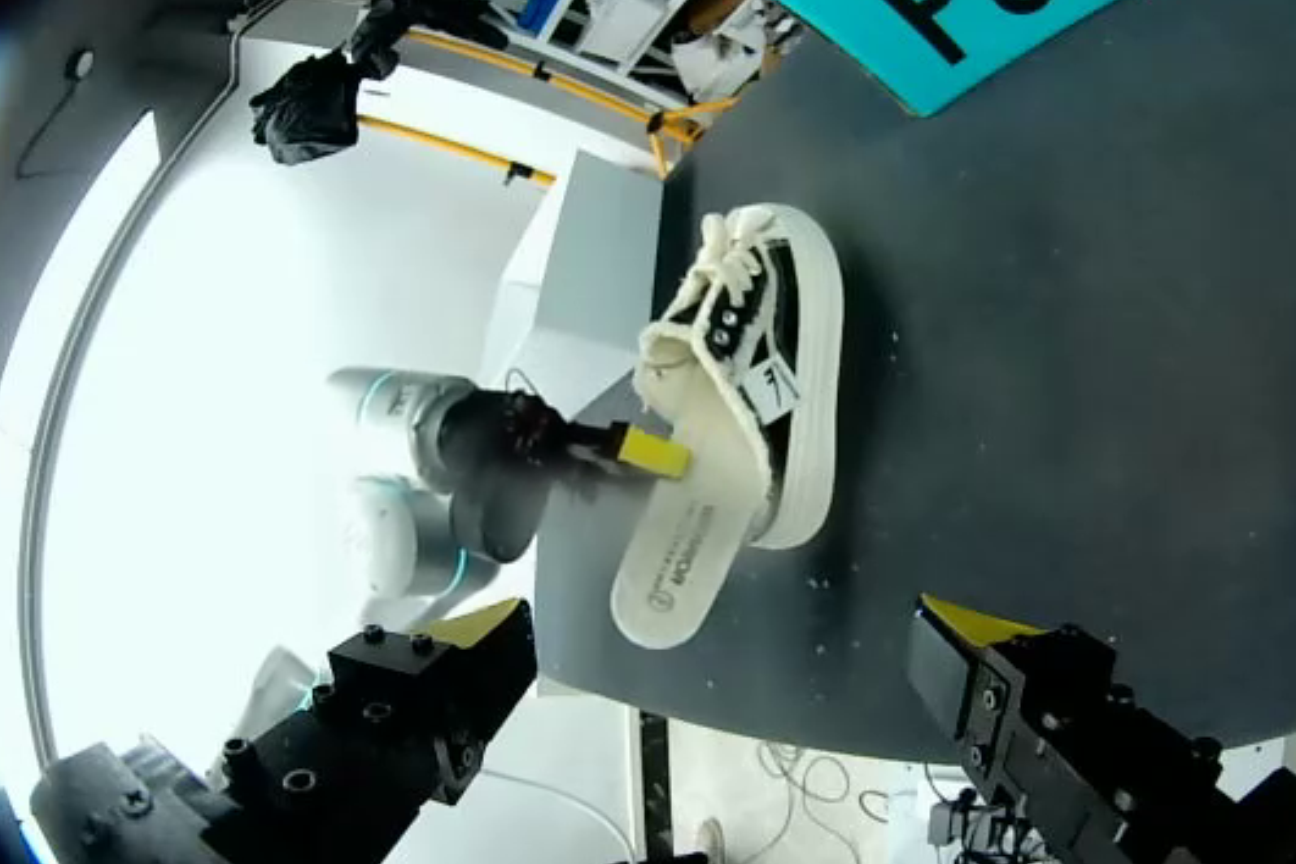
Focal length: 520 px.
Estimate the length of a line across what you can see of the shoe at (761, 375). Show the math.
Real size: about 13.3 cm
Edges: (638, 369), (835, 380)
Apparent size = sqrt((835 - 638)^2 + (380 - 369)^2) = 197 px
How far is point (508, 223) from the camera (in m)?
1.807
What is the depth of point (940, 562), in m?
0.248
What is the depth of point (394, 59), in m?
1.311
